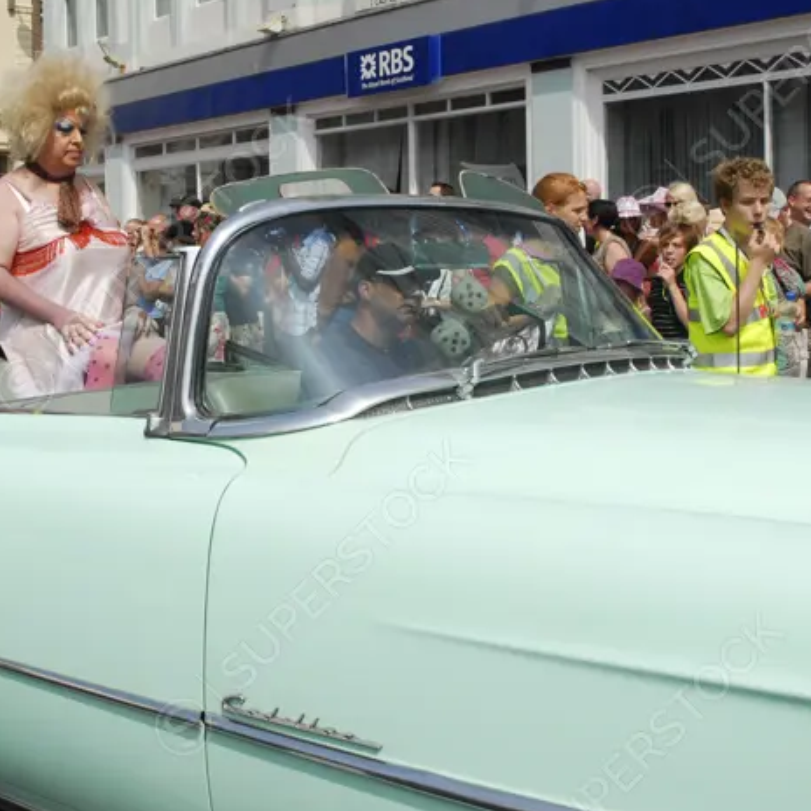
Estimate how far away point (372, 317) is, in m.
2.752
